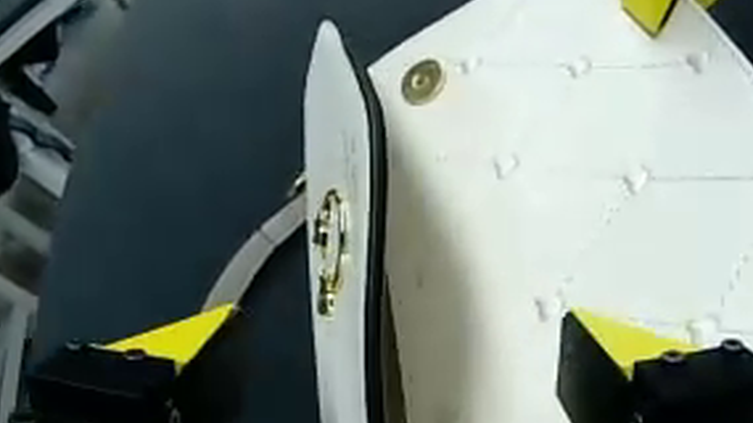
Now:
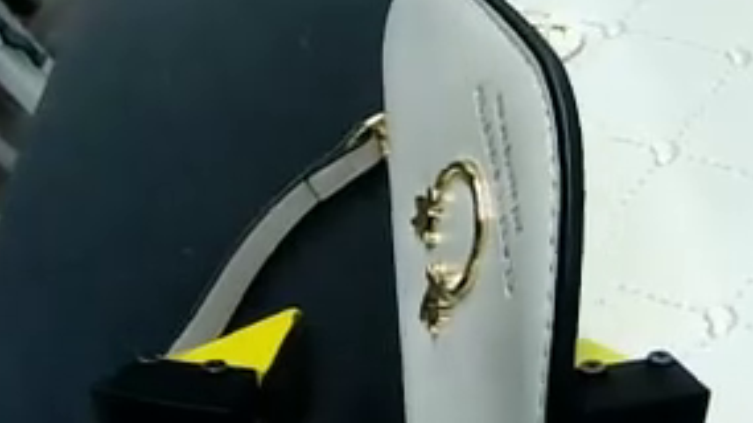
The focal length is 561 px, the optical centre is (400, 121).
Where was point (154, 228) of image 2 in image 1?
[158, 286]
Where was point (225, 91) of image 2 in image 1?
[206, 164]
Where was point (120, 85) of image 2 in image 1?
[124, 171]
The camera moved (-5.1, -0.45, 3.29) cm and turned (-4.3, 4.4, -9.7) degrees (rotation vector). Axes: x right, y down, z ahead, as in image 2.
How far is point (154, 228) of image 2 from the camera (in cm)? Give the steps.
In image 1: (158, 286)
Lens distortion: too large to triangulate
Estimated depth ≈ 23.1 cm
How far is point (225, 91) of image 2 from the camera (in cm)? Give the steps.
In image 1: (206, 164)
Lens distortion: too large to triangulate
Estimated depth ≈ 27.3 cm
